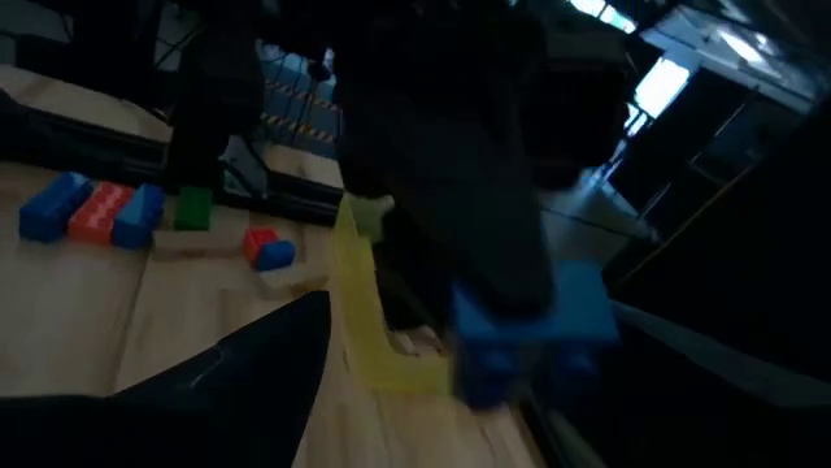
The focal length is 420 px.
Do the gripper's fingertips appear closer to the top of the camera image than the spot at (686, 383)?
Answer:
Yes
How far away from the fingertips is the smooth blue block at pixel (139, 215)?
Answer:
Roughly 38.8 cm
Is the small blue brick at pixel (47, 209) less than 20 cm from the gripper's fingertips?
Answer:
No
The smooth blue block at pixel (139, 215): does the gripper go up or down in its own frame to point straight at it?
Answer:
Down
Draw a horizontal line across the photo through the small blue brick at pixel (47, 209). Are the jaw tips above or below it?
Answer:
Below
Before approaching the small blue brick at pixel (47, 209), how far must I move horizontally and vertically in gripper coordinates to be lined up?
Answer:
31.8 cm left, 4.6 cm down
